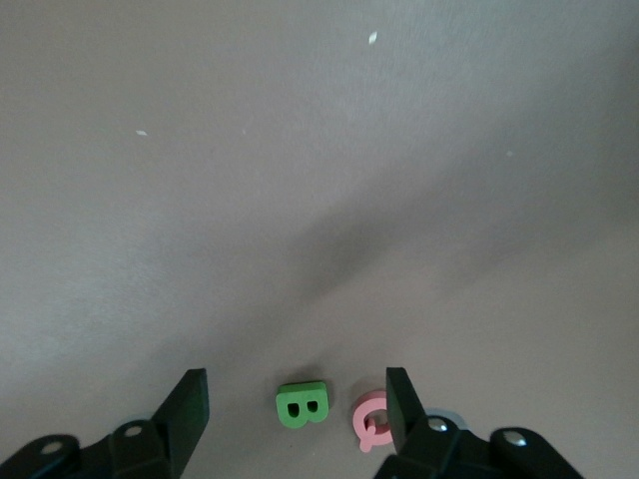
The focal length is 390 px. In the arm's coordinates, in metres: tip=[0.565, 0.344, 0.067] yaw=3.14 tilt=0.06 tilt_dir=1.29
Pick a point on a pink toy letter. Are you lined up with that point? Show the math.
Pink toy letter: at (371, 434)
Spot straight below the gripper: (304, 319)
Offset right in the picture ≈ 0.041 m
Offset up in the picture ≈ -0.075 m
Picture right, in the arm's axes = (cos(yaw), sin(yaw)) = (cos(3.14), sin(3.14)) = (-1.000, 0.002)
Picture up, in the arm's axes = (-sin(yaw), cos(yaw)) = (-0.002, -1.000)
Move = offset right · picture right + offset up · picture up = 0.041 · (-1.000, 0.002) + (-0.075) · (-0.002, -1.000) = (-0.041, 0.075) m
Target = tip + move = (0.565, 0.344) + (-0.041, 0.075) = (0.524, 0.419) m
Length of the move = √((-0.041)² + 0.075²) = 0.085 m
Lined up (within 0.02 m)? 0.085 ≥ 0.02, so no
